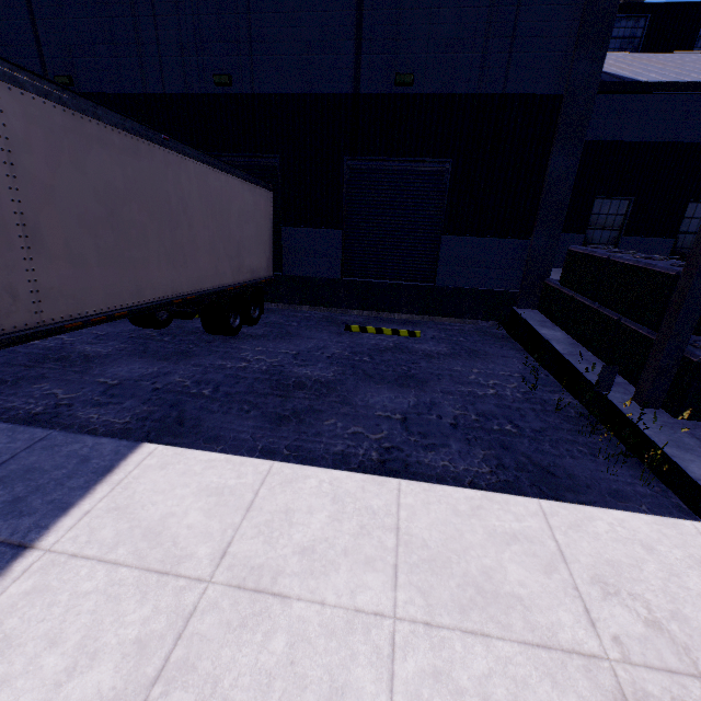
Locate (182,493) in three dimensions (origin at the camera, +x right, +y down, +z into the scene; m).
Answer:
(-1.48, 1.26, 3.09)

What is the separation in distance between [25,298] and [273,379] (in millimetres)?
3685

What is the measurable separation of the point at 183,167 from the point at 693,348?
28.6 ft

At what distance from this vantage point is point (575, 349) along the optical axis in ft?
24.7

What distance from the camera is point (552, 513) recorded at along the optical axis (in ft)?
10.0

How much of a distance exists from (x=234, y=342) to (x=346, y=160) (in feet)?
20.2

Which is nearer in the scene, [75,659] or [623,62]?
[75,659]

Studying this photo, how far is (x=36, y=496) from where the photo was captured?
2984 mm

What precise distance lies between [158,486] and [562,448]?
16.5 feet

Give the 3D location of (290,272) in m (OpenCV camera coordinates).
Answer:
(-1.97, -2.58, 11.55)

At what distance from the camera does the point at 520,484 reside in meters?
4.14

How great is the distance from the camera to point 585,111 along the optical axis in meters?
8.68

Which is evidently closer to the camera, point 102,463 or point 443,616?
point 443,616

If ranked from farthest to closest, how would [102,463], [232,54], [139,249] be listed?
[232,54]
[139,249]
[102,463]

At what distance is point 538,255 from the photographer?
1004 centimetres

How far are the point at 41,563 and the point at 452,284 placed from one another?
1059cm

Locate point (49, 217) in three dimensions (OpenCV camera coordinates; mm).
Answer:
(-3522, -1559, 4105)

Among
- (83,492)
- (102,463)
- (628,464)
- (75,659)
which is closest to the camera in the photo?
(75,659)

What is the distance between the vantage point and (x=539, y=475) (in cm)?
432

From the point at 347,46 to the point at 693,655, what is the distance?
39.9 feet

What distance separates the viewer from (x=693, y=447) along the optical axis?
443 centimetres

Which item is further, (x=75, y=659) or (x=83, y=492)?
(x=83, y=492)

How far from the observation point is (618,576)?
254 centimetres
